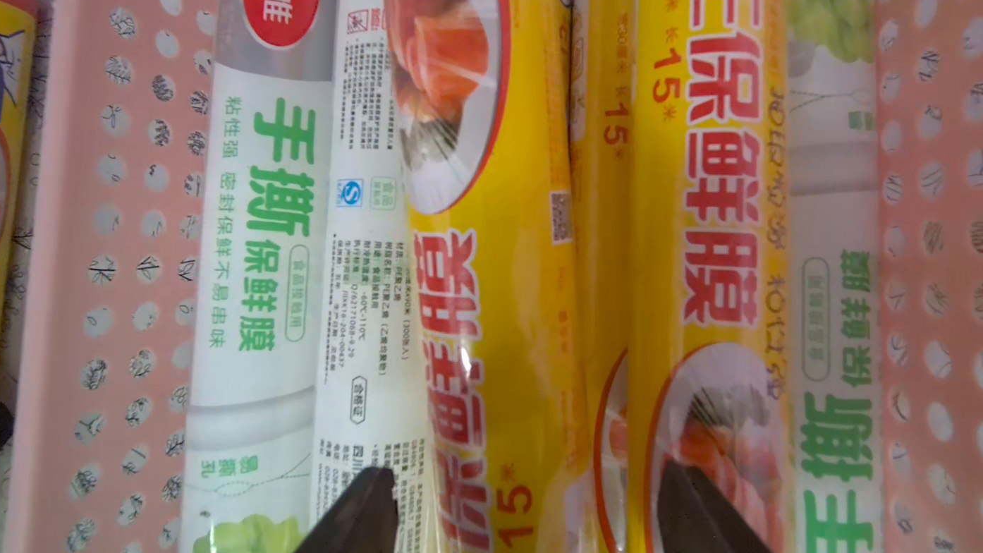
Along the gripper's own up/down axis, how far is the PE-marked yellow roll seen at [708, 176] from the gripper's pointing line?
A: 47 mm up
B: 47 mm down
A
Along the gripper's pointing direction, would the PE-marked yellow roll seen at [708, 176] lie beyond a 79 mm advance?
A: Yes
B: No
B
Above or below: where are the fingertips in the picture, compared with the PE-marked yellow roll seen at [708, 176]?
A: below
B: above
A
